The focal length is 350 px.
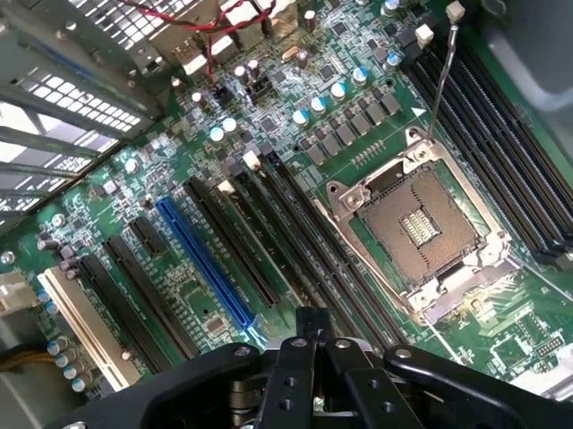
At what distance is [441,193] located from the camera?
204mm

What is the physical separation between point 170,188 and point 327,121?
103mm

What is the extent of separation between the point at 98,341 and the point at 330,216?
15.6 centimetres

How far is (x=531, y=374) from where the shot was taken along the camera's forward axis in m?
0.15

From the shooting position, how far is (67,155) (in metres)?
0.19

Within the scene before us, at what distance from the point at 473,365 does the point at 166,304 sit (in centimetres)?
18.8

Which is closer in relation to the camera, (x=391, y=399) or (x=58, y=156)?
(x=391, y=399)

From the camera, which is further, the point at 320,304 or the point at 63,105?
the point at 320,304

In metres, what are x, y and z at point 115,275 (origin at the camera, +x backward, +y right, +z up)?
(-0.220, -0.107, -0.036)

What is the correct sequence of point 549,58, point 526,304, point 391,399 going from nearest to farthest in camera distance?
point 391,399, point 549,58, point 526,304

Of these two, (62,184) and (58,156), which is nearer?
(58,156)

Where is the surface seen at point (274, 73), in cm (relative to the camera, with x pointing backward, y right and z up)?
(-21.0, -0.7, 8.7)

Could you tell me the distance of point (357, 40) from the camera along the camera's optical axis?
20.7 centimetres

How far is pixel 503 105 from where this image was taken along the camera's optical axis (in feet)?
0.65

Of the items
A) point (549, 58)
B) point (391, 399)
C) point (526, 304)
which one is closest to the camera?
point (391, 399)

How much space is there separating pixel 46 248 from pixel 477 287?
0.25 m

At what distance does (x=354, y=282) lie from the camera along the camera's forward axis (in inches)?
8.13

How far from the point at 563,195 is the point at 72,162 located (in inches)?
11.03

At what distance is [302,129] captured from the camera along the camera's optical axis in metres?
0.21

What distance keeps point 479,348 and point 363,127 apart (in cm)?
14.7

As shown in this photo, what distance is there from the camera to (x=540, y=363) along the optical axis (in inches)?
8.04

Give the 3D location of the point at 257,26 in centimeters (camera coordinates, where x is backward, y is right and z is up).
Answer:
(-19.2, -1.6, 10.6)

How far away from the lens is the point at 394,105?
0.653ft
